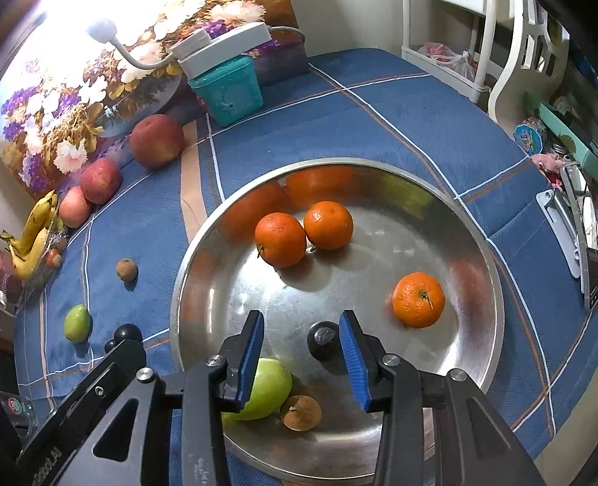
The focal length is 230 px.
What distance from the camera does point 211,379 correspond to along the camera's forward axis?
0.063 meters

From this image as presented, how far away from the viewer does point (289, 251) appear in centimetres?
15.8

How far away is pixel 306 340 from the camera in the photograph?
0.156 metres

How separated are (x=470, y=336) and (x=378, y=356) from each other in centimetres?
10.3

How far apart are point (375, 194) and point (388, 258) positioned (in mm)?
52

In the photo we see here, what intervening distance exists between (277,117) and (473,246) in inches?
10.15

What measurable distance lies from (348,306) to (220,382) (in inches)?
4.50

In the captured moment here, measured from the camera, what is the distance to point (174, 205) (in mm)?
225

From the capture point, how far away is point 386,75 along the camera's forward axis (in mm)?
289

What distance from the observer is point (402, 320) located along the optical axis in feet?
0.442

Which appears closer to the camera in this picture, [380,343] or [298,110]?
[380,343]

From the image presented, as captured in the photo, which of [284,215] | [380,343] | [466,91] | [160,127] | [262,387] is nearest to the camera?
[380,343]

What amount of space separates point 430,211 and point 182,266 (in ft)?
0.634

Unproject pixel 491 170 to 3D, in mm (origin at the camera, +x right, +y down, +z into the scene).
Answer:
(214, -85, 186)

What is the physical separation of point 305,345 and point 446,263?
0.402 feet

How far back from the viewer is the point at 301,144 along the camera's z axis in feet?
0.762

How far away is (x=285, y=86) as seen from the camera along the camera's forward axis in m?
0.306

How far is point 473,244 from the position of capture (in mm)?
132

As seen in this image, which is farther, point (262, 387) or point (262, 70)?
point (262, 70)

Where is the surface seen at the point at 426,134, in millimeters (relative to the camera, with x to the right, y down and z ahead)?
(144, -126, 218)

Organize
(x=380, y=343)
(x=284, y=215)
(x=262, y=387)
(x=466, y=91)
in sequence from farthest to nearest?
(x=466, y=91) > (x=284, y=215) > (x=262, y=387) > (x=380, y=343)

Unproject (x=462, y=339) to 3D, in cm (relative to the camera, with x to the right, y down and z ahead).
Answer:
(11.7, 6.7, 12.6)

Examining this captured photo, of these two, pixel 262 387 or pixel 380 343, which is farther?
pixel 262 387
